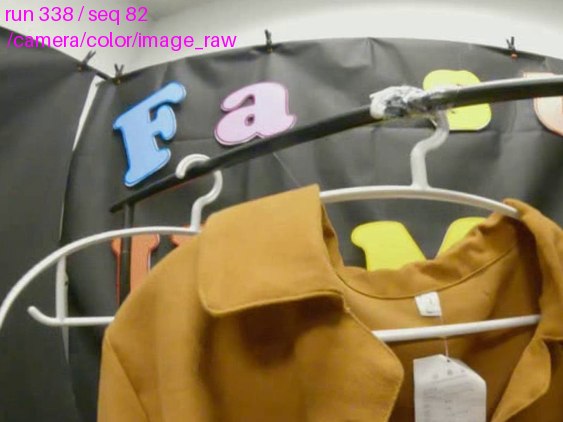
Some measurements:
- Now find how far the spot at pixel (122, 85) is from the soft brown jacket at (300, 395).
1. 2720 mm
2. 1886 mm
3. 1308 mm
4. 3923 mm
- 3
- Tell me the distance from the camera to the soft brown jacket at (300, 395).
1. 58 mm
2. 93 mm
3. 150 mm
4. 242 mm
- 3
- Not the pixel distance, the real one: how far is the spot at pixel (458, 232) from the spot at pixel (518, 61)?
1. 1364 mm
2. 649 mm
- 2
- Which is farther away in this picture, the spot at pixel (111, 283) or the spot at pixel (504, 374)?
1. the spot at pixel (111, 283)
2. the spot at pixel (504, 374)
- 1
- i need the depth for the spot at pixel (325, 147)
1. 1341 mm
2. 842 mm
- 2
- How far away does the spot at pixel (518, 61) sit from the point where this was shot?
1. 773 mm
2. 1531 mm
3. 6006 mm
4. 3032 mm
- 1
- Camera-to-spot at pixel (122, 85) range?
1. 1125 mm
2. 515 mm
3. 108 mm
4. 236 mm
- 1
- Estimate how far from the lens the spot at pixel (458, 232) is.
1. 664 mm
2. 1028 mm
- 1
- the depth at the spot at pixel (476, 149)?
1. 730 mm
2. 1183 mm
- 1
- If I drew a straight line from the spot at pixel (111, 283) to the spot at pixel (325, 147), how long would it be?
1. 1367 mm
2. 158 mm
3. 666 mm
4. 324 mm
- 3
